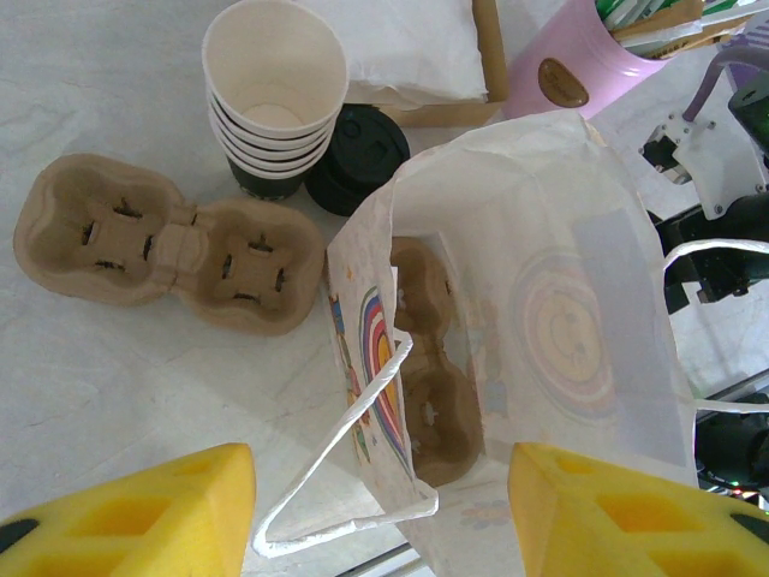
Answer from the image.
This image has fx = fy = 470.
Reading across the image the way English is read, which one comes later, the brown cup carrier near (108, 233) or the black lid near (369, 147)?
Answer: the black lid
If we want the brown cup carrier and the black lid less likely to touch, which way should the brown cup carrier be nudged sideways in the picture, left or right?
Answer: left
